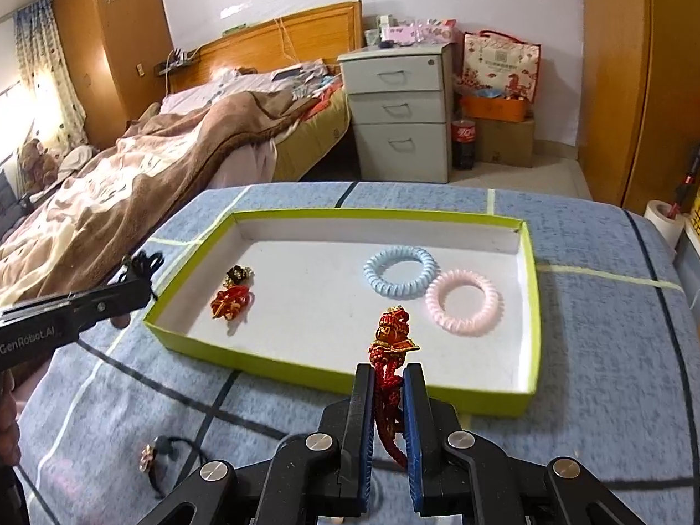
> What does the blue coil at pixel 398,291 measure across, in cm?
It measures about 5.5 centimetres.
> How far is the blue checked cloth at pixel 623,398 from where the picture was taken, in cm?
16.3 centimetres or so.
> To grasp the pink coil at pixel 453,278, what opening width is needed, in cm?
Something like 5.1 centimetres.
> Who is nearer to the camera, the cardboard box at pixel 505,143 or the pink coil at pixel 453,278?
The pink coil, by the look of it.
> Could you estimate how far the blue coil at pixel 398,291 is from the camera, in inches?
Roughly 9.5 inches.
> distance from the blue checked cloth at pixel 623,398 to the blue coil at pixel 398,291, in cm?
Straight line: 17.0 centimetres.
